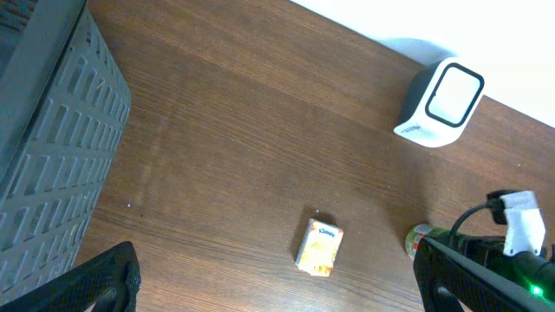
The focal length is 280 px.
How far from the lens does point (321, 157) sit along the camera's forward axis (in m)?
0.458

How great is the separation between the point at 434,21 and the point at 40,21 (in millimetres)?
457

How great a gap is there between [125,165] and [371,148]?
1.259 feet

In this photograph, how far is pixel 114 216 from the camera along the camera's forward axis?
388mm

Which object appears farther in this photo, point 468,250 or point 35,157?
point 468,250

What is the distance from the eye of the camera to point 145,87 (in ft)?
1.333

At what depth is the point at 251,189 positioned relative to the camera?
43.0 centimetres

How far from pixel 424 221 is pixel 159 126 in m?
0.463

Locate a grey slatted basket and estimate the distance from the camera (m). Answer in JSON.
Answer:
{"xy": [52, 147], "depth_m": 0.193}

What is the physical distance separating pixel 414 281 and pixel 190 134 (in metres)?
0.445

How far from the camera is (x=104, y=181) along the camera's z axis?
38.6cm

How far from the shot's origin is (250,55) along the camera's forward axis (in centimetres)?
44.2

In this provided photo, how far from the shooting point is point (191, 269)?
0.405 metres

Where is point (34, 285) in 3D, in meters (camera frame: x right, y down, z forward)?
(-0.212, 0.112, 0.242)

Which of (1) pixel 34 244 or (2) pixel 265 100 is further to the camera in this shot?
(2) pixel 265 100

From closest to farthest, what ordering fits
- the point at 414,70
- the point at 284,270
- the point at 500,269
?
1. the point at 500,269
2. the point at 284,270
3. the point at 414,70

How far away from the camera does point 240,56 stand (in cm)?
43.9

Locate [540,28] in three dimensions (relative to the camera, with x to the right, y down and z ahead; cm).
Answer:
(33.8, -16.6, 36.1)
